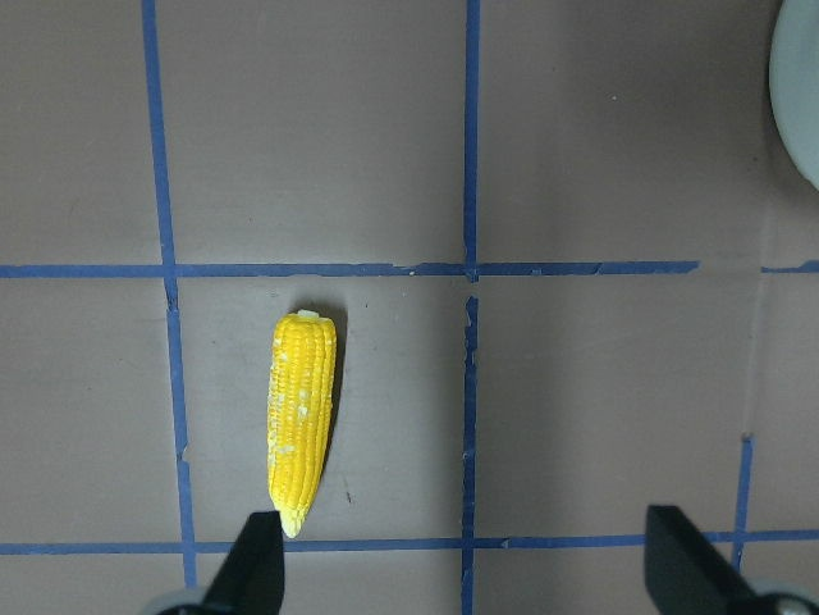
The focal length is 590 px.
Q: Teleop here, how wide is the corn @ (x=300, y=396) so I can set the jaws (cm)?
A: Approx. 4.5 centimetres
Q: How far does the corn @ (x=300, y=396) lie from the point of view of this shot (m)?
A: Approx. 0.437 metres
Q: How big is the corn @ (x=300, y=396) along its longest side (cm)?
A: Approx. 18.4 centimetres
